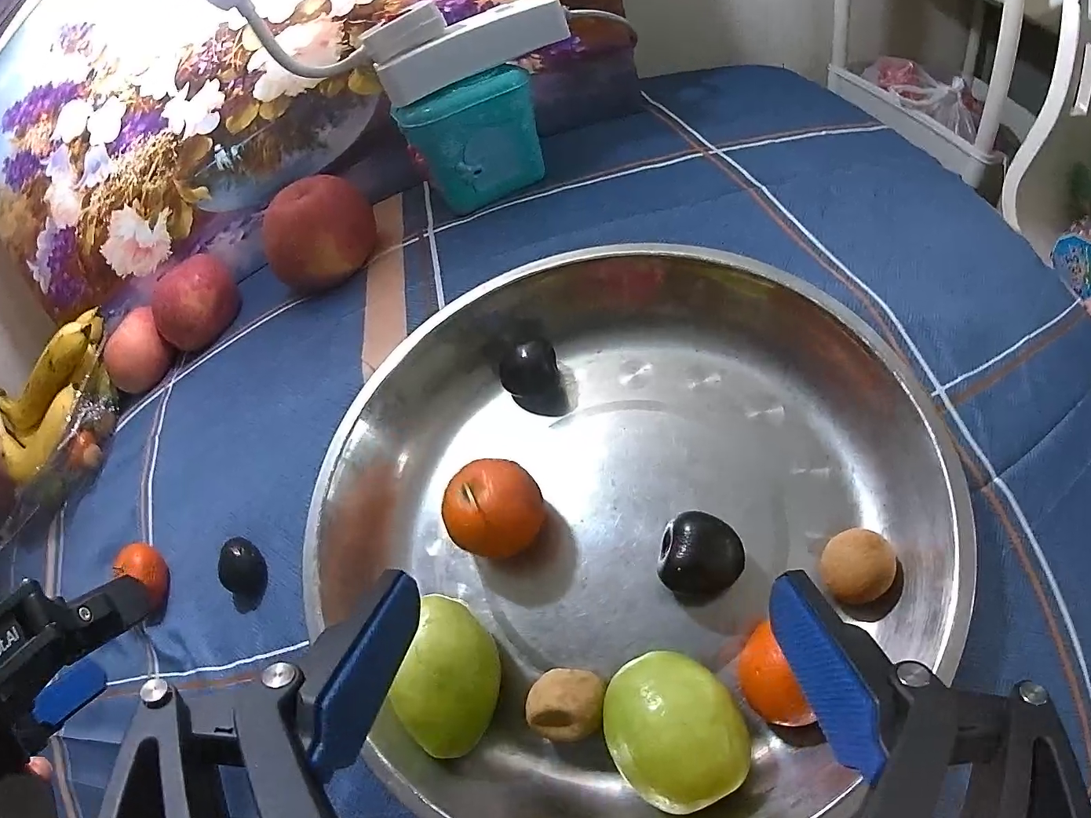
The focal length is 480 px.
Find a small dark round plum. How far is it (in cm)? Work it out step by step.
Location: (700, 555)
Edge pixels: (660, 548), (744, 564)
Size in the image = sqrt((744 - 660)**2 + (564 - 548)**2) = 86 px
True size ~ 2.8 cm
Distance = focal length * true size / size in the image = 480 * 2.8 / 86 = 15.6 cm
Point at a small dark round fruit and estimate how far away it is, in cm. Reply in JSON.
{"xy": [242, 565], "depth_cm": 17.4}
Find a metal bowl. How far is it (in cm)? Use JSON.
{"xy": [721, 388], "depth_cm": 19.6}
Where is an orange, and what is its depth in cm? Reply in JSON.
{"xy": [770, 686], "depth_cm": 11.8}
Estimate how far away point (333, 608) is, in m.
0.15
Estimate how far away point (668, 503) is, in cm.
17.9
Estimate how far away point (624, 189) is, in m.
0.27
